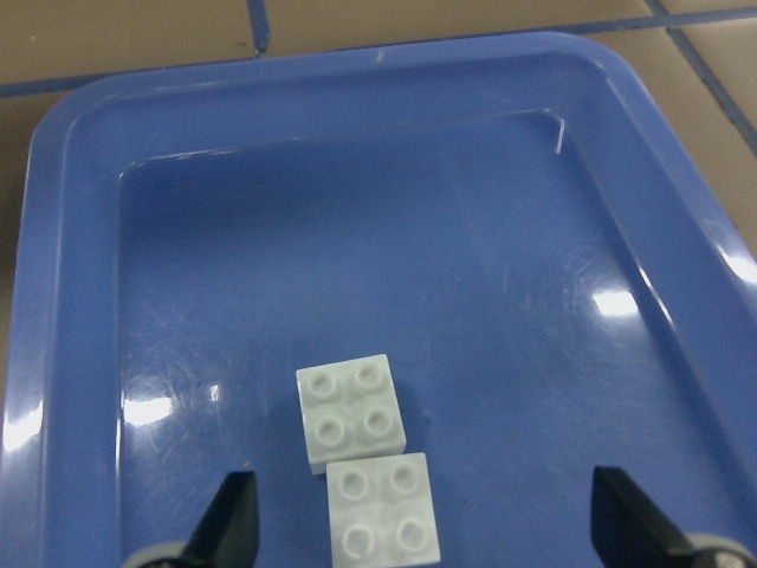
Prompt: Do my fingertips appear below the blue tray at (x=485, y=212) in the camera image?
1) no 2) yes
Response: 2) yes

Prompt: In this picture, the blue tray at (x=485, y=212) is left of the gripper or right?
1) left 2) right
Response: 2) right

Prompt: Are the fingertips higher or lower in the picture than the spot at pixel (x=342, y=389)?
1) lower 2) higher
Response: 1) lower

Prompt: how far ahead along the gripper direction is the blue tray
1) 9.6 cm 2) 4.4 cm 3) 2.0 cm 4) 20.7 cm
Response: 1) 9.6 cm

